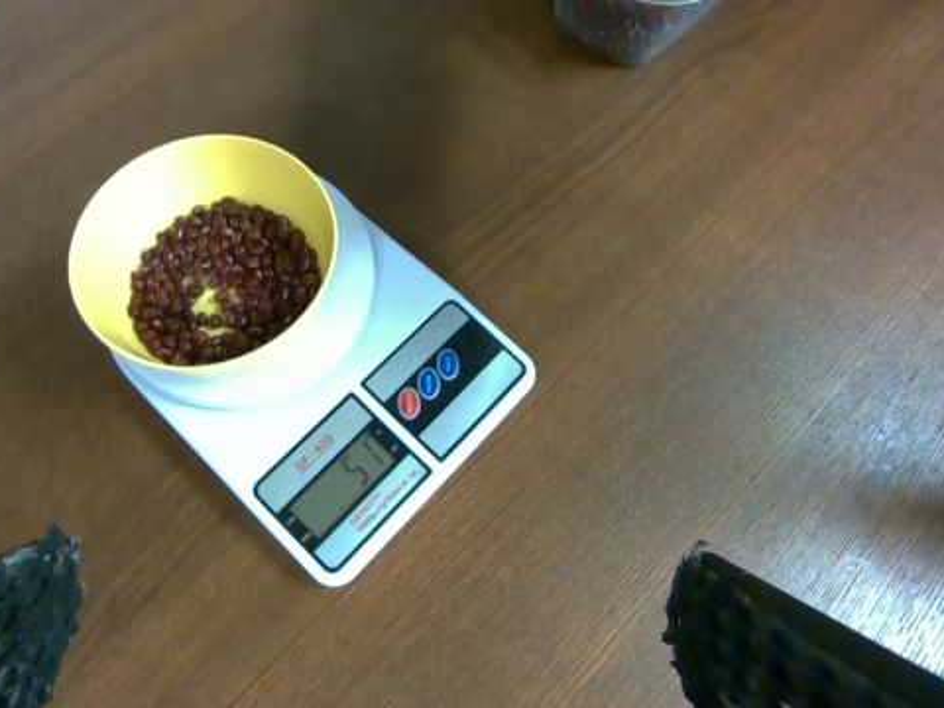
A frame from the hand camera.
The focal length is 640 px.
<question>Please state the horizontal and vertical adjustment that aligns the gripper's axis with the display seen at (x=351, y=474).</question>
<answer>1.6 cm left / 11.4 cm down</answer>
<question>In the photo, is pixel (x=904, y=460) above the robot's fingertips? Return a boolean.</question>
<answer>true</answer>
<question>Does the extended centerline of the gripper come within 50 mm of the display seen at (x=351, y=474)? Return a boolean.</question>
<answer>false</answer>
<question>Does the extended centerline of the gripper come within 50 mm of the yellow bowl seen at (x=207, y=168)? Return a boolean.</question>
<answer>false</answer>
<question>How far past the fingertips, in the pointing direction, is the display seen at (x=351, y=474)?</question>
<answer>17.9 cm</answer>
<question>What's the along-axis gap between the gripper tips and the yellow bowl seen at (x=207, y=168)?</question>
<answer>25.4 cm</answer>
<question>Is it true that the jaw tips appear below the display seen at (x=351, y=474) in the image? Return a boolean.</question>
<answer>true</answer>
